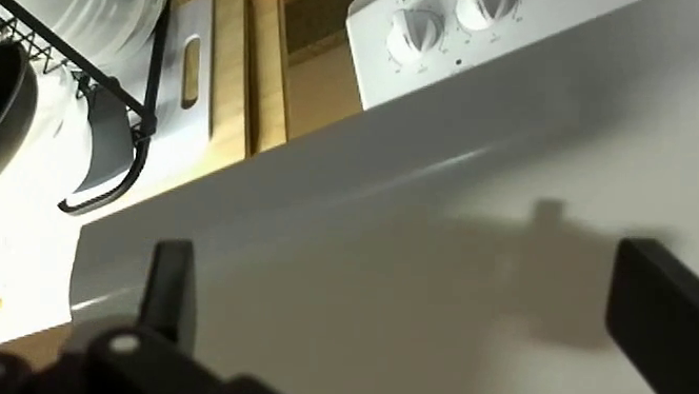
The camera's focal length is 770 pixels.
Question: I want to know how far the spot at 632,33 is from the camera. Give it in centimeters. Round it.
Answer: About 20 cm.

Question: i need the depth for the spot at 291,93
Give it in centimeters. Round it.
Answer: About 96 cm.

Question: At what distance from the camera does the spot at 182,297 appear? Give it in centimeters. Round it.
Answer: About 13 cm.

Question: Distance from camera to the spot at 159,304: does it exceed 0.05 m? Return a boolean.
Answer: True

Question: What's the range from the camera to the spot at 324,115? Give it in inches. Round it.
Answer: About 36 in.

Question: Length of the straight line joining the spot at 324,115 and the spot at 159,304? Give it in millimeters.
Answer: About 784 mm.

